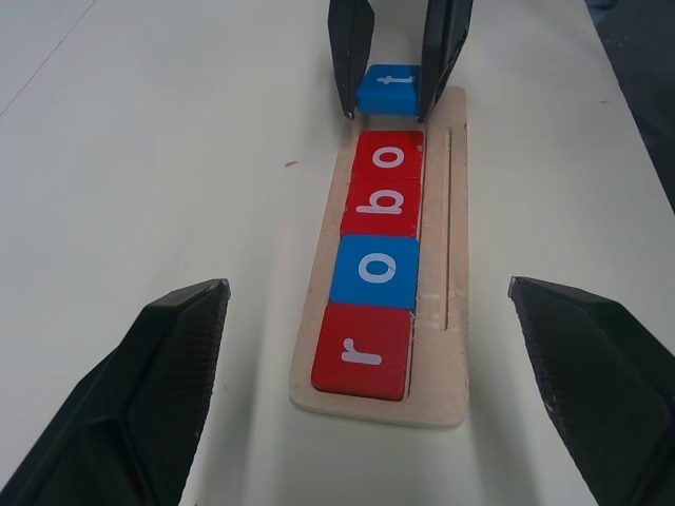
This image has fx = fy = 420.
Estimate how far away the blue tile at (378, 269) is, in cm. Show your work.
Physical size ≈ 2.8 cm
Edge pixels: (335, 265), (417, 274)
Apparent size = √((417 − 335)² + (274 − 265)²) = 82 px
Depth = focal length × physical size ÷ apparent size = 420 × 2.8 ÷ 82 = 14.3 cm
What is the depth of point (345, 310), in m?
0.135
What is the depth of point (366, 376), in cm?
12.3
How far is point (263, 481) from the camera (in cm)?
11.9
